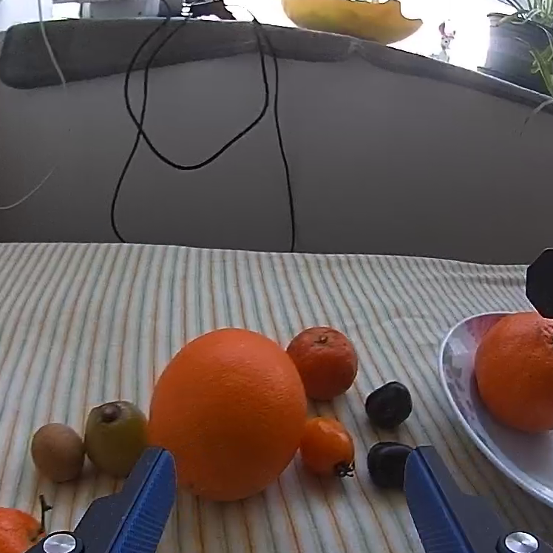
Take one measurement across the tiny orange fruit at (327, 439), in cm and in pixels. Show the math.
Real size ~ 2.8 cm
Edge pixels: (327, 417), (327, 477)
Size in the image = 477 - 417 = 60 px
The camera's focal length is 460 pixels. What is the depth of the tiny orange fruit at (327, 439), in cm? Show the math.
Depth = focal length * real size / size in the image = 460 * 2.8 / 60 = 21.5 cm
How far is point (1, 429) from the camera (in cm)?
19.2
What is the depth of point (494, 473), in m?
0.219
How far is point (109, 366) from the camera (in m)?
0.243
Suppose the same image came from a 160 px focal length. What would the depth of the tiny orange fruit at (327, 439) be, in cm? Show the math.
Depth = focal length * real size / size in the image = 160 * 2.8 / 60 = 7.5 cm
